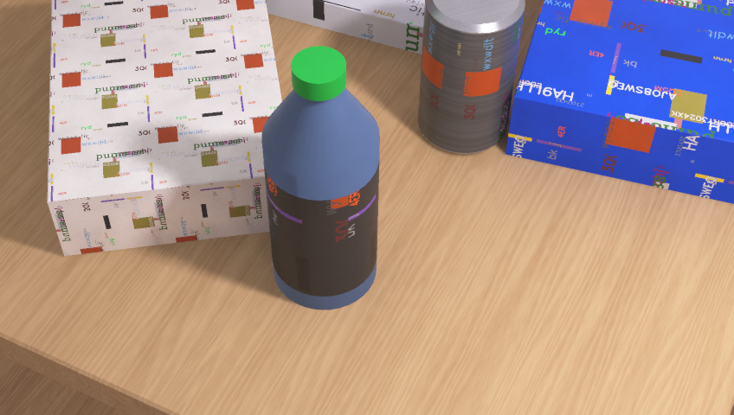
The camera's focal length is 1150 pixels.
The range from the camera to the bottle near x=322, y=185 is 64.5 centimetres.
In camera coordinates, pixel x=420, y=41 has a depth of 88.4 centimetres.
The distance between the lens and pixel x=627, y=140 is 78.2 centimetres.
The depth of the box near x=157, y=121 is 76.6 centimetres.
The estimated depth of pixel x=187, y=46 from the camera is 81.4 centimetres.
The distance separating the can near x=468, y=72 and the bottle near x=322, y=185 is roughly 16.8 centimetres.
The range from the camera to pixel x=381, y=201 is 79.7 centimetres.
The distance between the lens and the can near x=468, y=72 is 76.1 centimetres.
